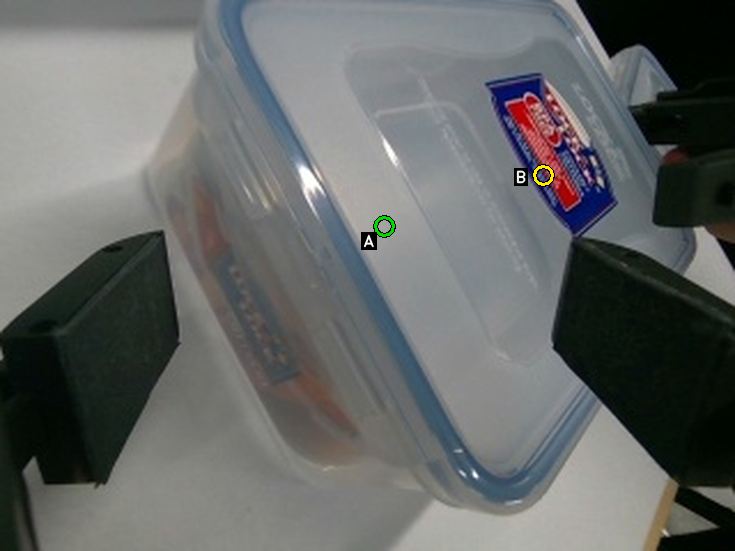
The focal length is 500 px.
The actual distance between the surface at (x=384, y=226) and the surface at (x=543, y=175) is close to 67 mm.
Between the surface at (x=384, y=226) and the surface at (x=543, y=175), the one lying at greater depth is the surface at (x=543, y=175).
